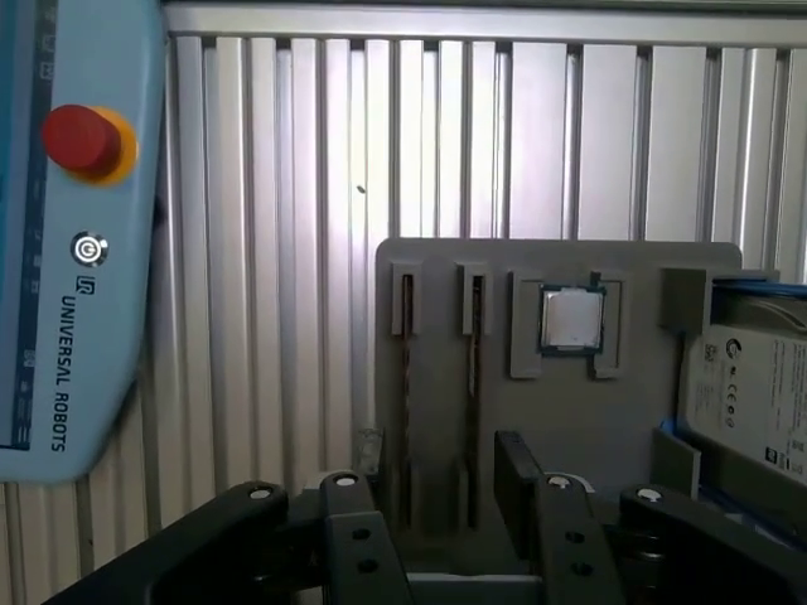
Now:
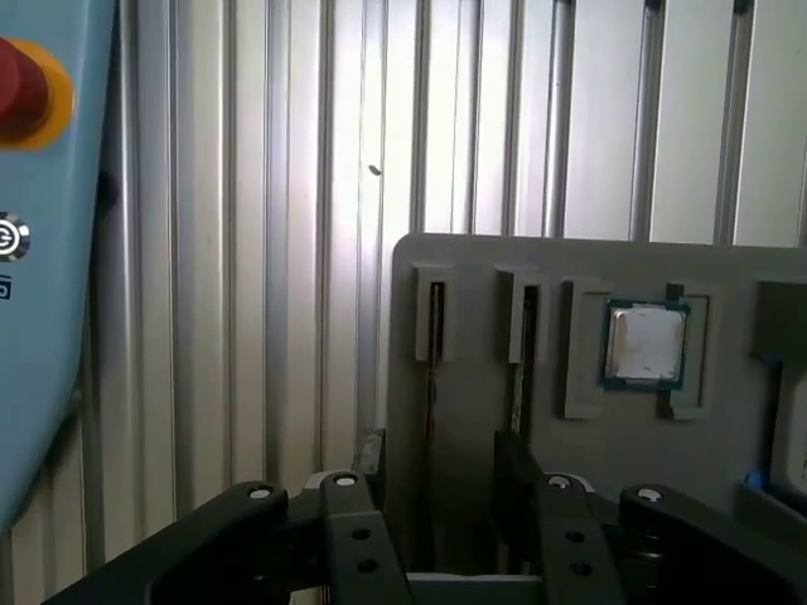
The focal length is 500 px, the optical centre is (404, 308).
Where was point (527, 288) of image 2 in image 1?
[475, 277]
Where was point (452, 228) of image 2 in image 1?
[421, 233]
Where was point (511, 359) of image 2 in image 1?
[464, 332]
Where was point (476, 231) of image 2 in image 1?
[440, 234]
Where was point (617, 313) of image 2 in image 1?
[548, 295]
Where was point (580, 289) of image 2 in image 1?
[519, 277]
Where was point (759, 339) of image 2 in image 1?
[665, 313]
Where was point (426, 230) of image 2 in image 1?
[402, 234]
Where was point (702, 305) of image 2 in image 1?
[616, 288]
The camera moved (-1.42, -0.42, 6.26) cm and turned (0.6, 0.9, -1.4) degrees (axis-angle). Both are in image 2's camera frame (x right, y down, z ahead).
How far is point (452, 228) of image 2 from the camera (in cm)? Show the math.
Match in image 1: (421, 233)
Lens distortion: small
Without the rotation = (421, 233) rotated by (-0.6, -0.9, 1.4) degrees = (415, 239)
Disparity in x = 415 − 452 = -37 px
Pixels from centre = 415 − 404 = 11 px
Depth = (focal length × move right − pixels from centre × move ahead) / disparity = (500 × (-1.42) − 11 × 6.26) / (-37) = (-710 − 68.86) / (-37) = -778.86 / (-37) = 21.1 cm
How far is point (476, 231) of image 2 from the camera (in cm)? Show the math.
Match in image 1: (440, 234)
Lens distortion: small
Without the rotation = (440, 234) rotated by (-0.6, -0.9, 1.4) degrees = (434, 240)
Disparity in x = 434 − 476 = -42 px
Pixels from centre = 434 − 404 = 30 px
Depth = (focal length × move right − pixels from centre × move ahead) / disparity = (500 × (-1.42) − 30 × 6.26) / (-42) = (-710 − 187.8) / (-42) = -897.8 / (-42) = 21.4 cm
